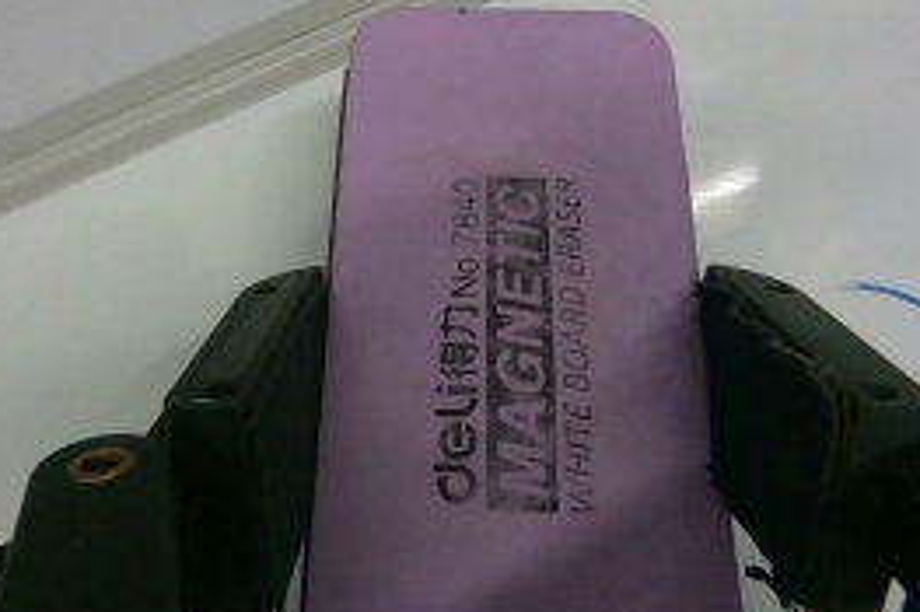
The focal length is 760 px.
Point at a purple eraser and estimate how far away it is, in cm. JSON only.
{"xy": [526, 585], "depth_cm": 7.8}
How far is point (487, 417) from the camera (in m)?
0.085
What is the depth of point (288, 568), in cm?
7.7
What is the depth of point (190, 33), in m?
0.167
